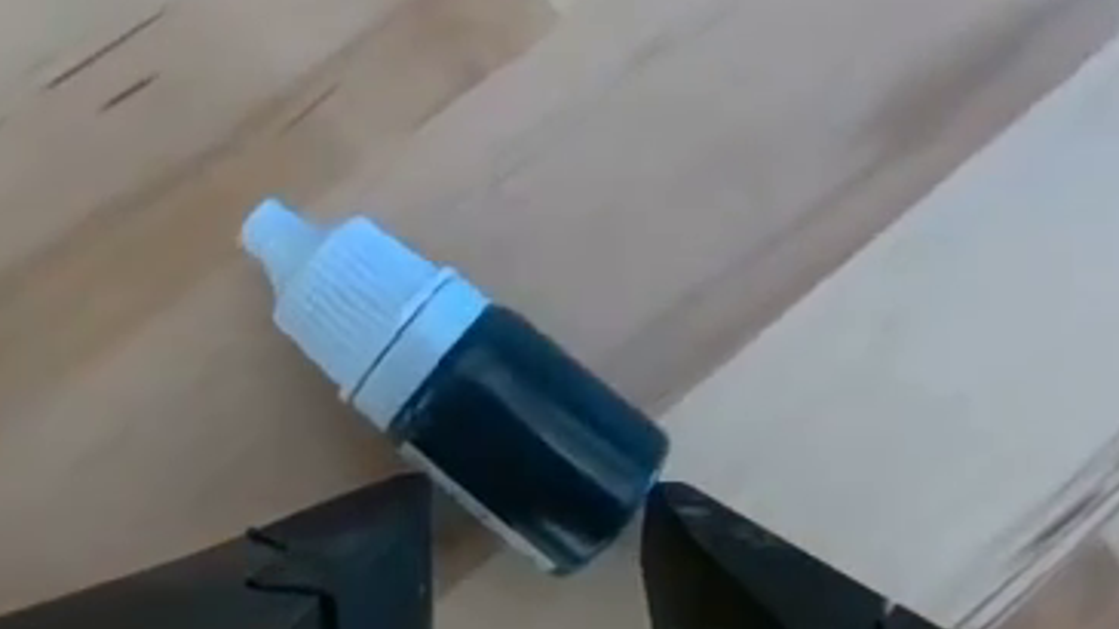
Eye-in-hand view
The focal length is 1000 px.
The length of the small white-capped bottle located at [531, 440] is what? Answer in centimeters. 4.9
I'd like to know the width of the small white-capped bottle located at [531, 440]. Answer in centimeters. 1.5
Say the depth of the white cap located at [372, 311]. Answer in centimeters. 9.0
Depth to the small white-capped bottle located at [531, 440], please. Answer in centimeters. 9.0
